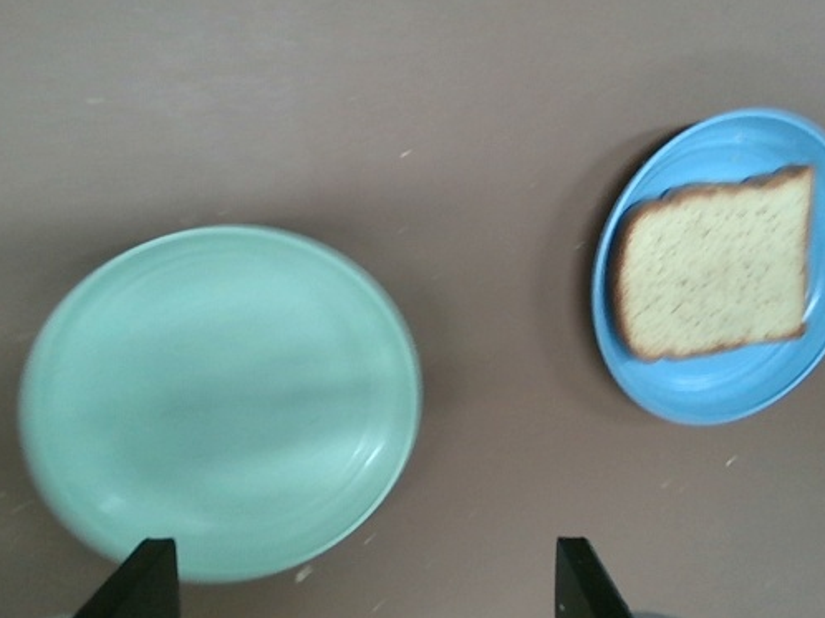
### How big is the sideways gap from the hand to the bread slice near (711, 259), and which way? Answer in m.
Probably 0.198 m right.

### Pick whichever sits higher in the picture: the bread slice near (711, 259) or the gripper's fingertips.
The bread slice near (711, 259) is higher in the picture.

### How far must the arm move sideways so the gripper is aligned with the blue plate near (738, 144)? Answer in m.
0.215 m right, approximately.

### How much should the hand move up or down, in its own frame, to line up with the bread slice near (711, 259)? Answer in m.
It's 0.072 m up in the gripper's frame.

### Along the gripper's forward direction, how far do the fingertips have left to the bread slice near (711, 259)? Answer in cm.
Roughly 24.1 cm ahead of the tips.

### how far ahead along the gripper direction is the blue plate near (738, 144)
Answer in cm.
Looks like 24.9 cm.

